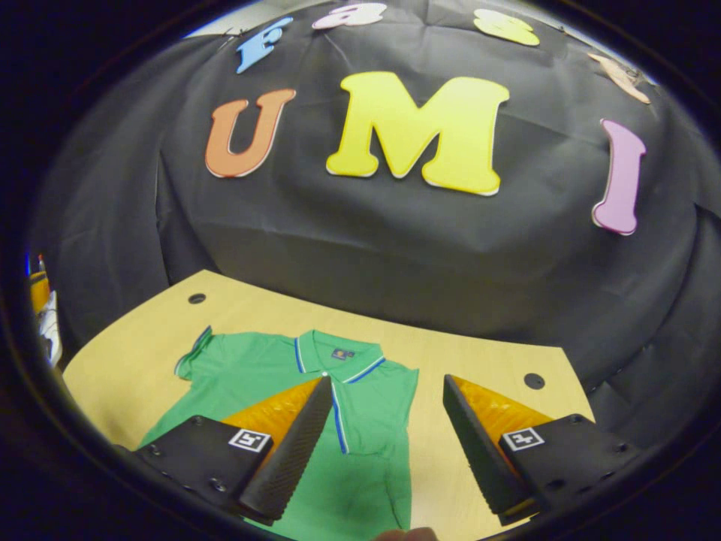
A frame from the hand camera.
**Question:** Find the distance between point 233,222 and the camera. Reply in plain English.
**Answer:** Close to 0.590 metres.

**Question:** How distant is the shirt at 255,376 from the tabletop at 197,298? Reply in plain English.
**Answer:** The distance is about 0.369 metres.

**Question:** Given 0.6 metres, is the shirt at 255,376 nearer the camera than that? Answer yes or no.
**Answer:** yes

